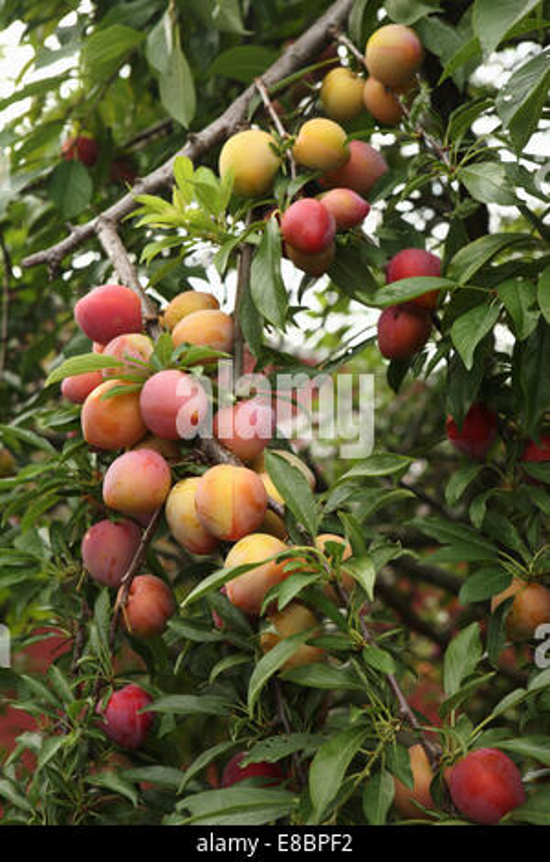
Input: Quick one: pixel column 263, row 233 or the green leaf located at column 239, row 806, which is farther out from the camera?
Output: pixel column 263, row 233
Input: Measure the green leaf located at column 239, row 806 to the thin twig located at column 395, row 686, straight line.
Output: around 113 millimeters
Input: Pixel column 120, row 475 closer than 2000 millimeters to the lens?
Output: yes
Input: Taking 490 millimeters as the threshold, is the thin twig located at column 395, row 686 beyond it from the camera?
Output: yes
